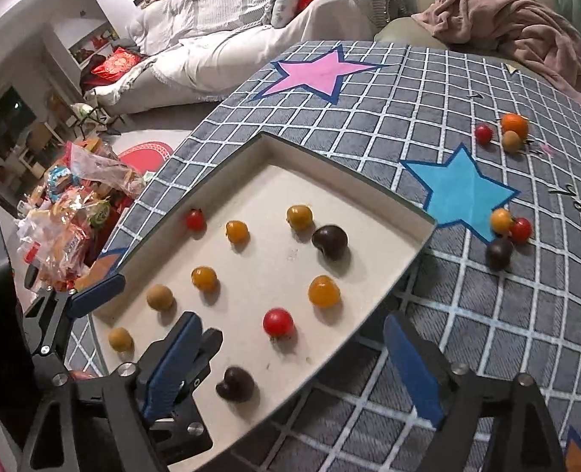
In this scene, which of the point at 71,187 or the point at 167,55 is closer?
the point at 71,187

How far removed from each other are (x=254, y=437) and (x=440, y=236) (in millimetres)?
221

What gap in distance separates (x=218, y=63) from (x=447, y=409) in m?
1.370

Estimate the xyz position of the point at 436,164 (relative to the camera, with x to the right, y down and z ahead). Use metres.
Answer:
(0.150, -0.074, 0.234)

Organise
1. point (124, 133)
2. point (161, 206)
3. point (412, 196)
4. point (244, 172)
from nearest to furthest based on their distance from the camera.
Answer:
1. point (412, 196)
2. point (244, 172)
3. point (161, 206)
4. point (124, 133)

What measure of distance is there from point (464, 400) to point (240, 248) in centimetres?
21.6

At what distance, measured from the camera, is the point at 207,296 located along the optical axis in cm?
22.6

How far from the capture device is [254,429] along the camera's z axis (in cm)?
13.2

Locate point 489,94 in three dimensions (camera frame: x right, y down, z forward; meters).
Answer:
(0.304, -0.221, 0.271)

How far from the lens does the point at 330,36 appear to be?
2.294ft

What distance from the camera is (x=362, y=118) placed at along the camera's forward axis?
29.8 cm

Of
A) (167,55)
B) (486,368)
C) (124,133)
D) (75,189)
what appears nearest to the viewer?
(486,368)

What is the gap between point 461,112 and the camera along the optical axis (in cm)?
26.4

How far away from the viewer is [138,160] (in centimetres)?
81.4

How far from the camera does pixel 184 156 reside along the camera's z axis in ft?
1.172

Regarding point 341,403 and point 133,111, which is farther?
point 133,111

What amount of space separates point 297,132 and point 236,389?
0.290 metres

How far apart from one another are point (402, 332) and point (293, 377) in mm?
113

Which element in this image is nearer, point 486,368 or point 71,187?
point 486,368

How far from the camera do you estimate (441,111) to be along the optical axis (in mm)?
273

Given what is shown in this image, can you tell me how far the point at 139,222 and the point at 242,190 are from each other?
157 mm

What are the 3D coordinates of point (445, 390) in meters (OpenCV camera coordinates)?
(0.047, 0.046, 0.059)

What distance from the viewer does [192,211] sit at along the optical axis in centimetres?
26.4
